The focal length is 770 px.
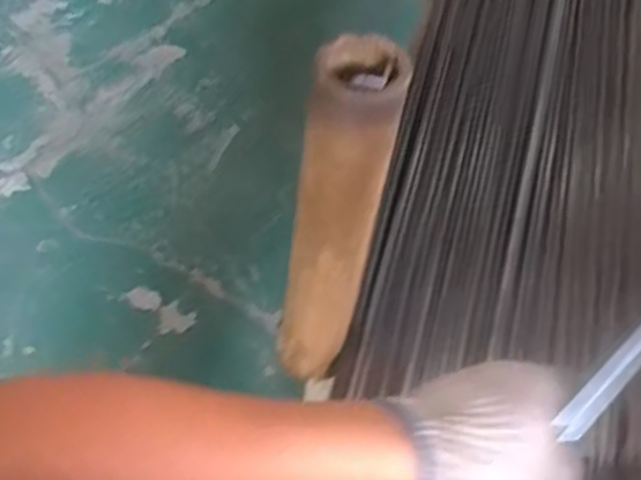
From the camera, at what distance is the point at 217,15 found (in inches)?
93.11

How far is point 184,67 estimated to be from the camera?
7.443 feet

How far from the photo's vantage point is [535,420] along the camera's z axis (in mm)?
425

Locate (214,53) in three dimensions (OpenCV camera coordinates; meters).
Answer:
(-0.316, -0.554, 2.283)

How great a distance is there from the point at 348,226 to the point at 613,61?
2.850 ft

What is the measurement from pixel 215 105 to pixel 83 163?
16.00 inches

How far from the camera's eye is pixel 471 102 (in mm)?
1336

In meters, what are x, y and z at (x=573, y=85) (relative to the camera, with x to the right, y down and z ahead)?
(0.444, -0.271, 1.370)

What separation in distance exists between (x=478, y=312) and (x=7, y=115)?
152.8cm

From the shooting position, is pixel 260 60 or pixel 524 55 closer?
pixel 524 55

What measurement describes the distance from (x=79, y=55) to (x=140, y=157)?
0.438 meters

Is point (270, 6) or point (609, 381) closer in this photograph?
point (609, 381)

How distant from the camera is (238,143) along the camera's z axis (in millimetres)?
2137

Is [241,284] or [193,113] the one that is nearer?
[241,284]

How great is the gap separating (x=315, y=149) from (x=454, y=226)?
50.2 cm

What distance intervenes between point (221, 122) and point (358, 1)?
593 millimetres

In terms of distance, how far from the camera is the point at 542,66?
139.3cm

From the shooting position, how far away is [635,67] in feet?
4.707

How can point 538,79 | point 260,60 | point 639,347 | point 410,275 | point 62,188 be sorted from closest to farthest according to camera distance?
1. point 639,347
2. point 410,275
3. point 538,79
4. point 62,188
5. point 260,60

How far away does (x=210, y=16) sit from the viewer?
7.784 feet

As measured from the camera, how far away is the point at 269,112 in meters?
2.144

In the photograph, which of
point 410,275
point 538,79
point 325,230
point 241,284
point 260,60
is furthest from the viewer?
point 260,60

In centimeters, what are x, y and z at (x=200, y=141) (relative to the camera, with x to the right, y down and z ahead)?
(-33.3, -27.4, 212.7)
